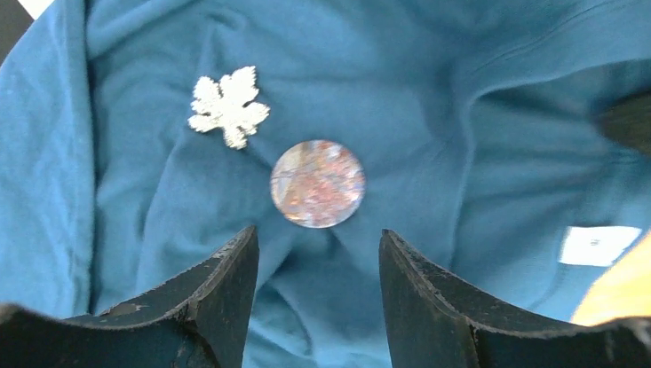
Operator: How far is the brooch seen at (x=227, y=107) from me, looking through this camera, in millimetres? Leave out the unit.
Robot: 195
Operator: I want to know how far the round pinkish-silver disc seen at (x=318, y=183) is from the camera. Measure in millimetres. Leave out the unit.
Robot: 189
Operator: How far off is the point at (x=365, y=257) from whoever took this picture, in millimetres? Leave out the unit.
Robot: 190
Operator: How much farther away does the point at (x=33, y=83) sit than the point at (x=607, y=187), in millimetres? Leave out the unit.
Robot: 29
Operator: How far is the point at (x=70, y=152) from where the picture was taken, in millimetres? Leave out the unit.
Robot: 203
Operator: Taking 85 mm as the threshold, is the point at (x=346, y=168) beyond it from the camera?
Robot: yes
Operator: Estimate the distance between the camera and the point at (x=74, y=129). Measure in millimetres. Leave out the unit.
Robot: 203
